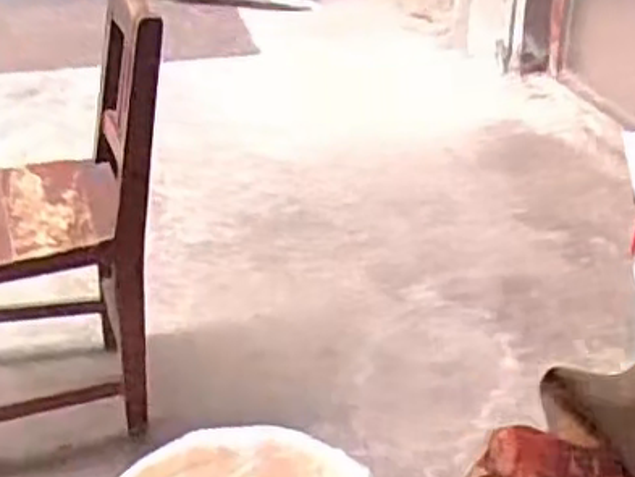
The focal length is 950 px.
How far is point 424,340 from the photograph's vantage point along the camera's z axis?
139.3cm

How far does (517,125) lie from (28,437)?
3.780 feet

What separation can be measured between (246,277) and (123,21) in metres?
0.528

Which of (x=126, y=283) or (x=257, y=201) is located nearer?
(x=126, y=283)

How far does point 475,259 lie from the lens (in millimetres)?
1587

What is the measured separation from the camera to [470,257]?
1591mm

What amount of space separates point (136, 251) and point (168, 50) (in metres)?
1.308

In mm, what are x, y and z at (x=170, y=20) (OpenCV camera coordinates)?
(-370, -549, 2359)

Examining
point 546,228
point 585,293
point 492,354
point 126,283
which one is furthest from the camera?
point 546,228

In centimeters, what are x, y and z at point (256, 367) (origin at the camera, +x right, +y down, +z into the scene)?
(-8.6, 18.1, 133.5)

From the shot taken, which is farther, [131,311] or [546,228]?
[546,228]

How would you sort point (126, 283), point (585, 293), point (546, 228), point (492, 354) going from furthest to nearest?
1. point (546, 228)
2. point (585, 293)
3. point (492, 354)
4. point (126, 283)

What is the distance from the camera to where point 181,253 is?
1.613 m

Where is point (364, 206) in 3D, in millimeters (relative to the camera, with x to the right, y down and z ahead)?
(83, -58, 1698)

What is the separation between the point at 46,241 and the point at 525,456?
2.807ft

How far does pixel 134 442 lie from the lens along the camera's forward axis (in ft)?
4.082

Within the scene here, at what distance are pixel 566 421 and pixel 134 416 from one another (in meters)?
0.972

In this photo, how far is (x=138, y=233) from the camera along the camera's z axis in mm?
1114

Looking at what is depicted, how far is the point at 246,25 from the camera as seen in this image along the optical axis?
252.0 centimetres

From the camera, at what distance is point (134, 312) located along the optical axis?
3.847 ft

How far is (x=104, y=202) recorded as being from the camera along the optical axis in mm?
1166

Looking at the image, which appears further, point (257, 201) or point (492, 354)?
point (257, 201)

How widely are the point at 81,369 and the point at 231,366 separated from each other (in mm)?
224
